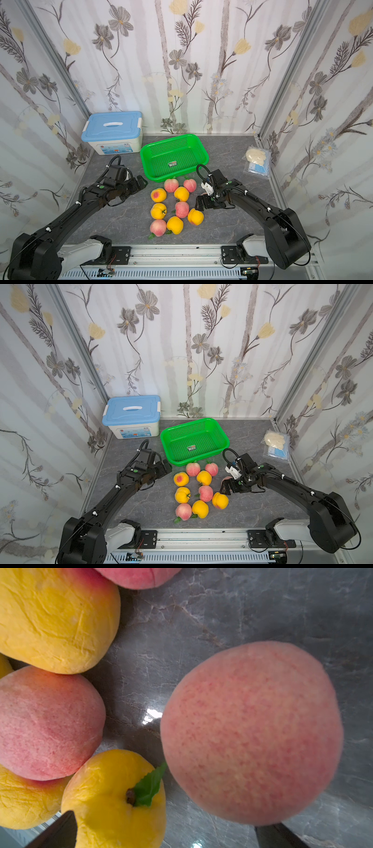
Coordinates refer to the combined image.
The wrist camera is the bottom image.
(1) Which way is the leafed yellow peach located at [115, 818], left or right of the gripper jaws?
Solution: Left.
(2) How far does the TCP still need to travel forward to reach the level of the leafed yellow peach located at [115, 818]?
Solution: Approx. 0.4 inches.
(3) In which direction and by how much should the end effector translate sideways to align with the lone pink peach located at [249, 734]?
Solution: Right: 1.1 inches.
